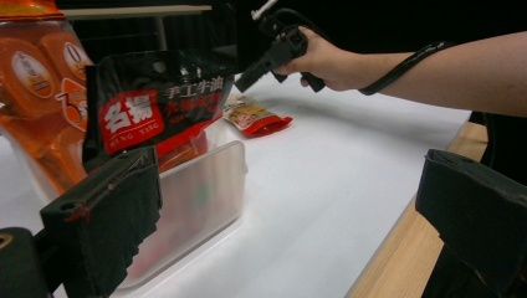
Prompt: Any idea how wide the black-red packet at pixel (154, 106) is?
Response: roughly 66 mm

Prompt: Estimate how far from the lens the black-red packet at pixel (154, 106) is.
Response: roughly 173 mm

